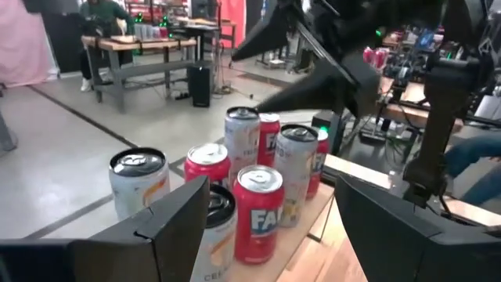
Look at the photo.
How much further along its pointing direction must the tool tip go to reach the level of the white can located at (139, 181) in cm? 11.6
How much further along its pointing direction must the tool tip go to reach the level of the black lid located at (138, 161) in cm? 13.9
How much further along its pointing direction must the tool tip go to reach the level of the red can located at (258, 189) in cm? 15.7
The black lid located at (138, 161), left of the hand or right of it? left
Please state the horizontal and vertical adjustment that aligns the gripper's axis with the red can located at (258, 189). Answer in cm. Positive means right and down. -0.3, 9.2
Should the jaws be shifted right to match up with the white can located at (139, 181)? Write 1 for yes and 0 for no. 0
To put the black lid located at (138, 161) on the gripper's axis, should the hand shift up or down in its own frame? down
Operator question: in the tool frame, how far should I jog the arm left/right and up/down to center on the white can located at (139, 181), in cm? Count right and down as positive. -11.7, 6.1
